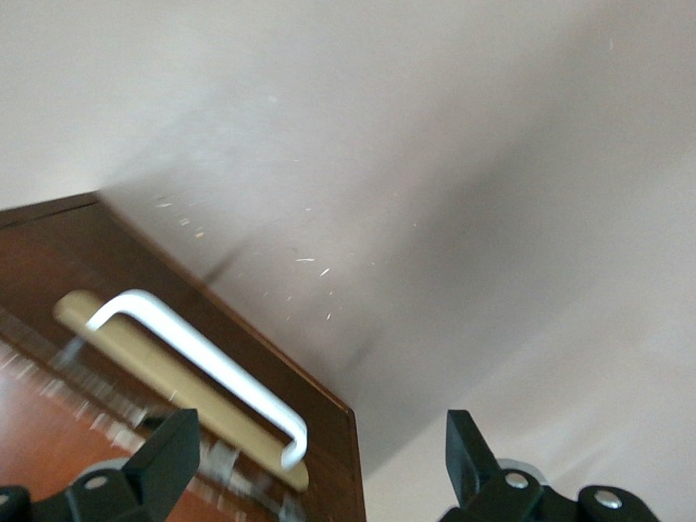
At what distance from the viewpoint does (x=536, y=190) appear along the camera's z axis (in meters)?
0.41

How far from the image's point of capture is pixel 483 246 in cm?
42.5

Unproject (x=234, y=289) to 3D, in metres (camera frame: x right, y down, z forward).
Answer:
(-0.117, 0.024, 0.420)

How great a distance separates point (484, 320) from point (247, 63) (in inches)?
13.36

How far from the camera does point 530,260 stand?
0.43m

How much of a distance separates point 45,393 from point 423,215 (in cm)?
32.3

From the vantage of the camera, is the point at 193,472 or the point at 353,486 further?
the point at 353,486

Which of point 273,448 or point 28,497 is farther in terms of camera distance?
point 273,448

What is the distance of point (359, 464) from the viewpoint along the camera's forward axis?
389 millimetres

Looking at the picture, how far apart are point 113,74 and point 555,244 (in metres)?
0.44

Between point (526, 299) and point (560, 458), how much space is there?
0.21 meters

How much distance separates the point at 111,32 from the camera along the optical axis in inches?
13.79

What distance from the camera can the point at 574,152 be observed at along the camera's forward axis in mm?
403

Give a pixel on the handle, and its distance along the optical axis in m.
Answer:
[208, 364], 0.271 m

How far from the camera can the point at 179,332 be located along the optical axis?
26.7 cm

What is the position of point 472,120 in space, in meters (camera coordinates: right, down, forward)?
(0.112, -0.135, 0.389)

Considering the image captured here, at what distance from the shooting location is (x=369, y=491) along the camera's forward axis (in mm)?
499

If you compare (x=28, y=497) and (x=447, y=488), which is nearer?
(x=28, y=497)
